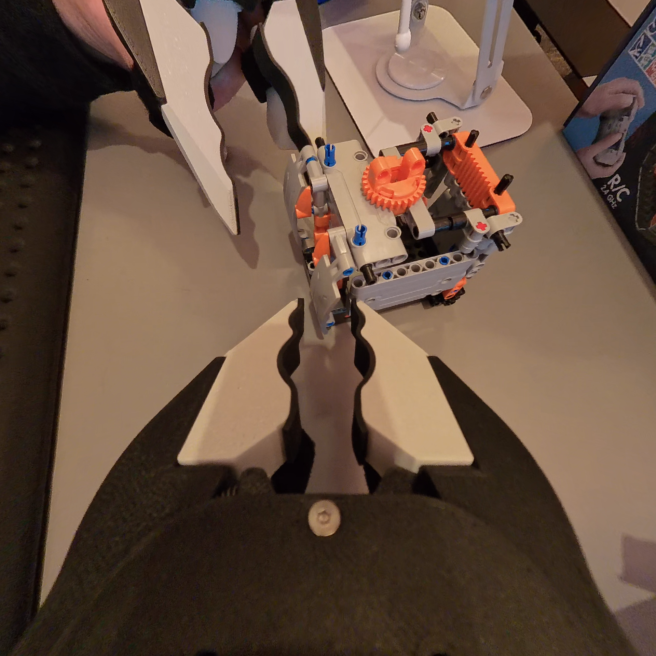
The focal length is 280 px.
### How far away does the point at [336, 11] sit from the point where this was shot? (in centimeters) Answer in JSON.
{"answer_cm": 33.8}

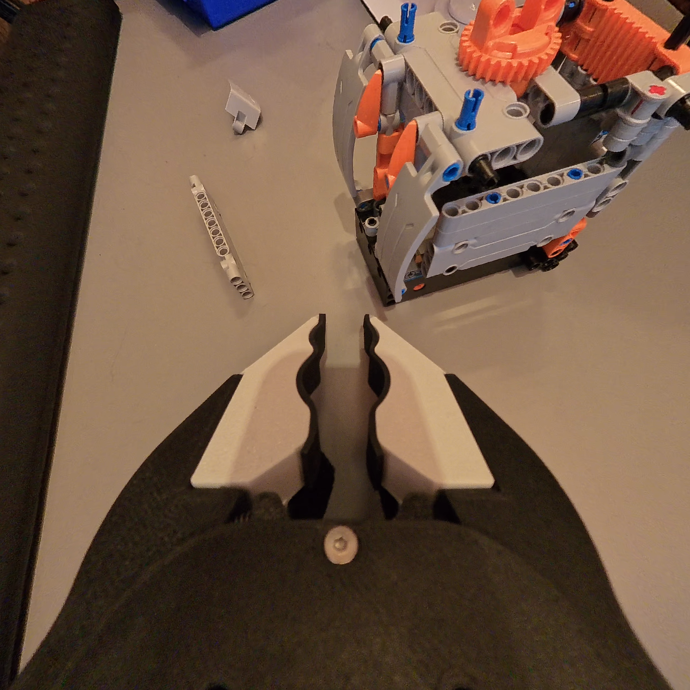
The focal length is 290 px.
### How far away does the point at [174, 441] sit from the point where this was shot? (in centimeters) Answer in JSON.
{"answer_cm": 7.1}

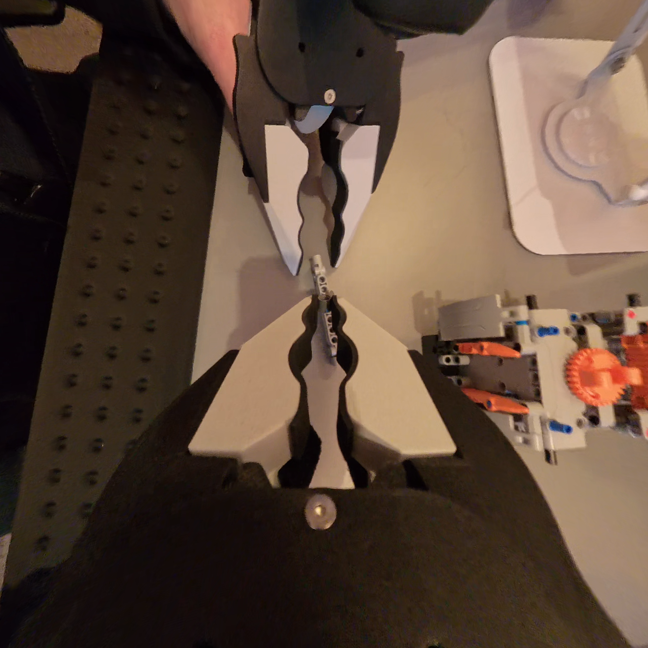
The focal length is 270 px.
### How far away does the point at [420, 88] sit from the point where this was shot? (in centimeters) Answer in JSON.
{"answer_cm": 26.4}

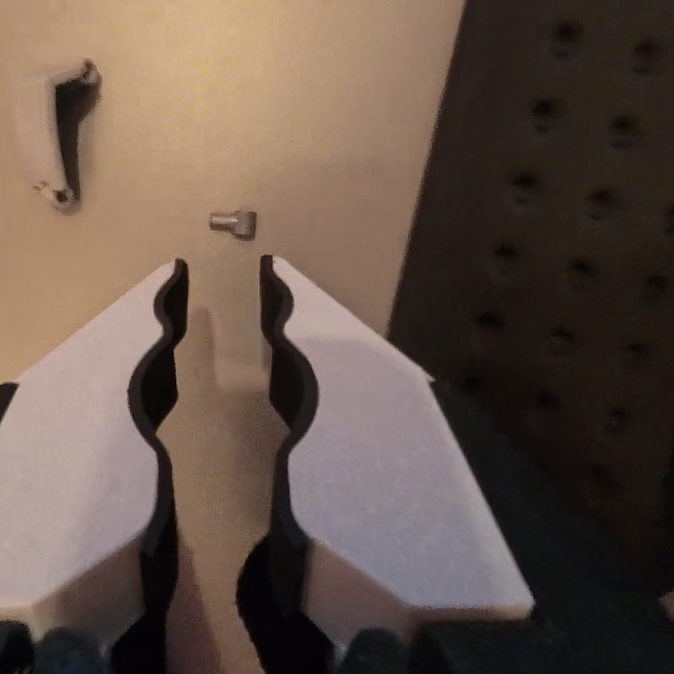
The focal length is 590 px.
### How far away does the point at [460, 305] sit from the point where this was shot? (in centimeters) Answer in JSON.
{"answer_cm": 20.0}

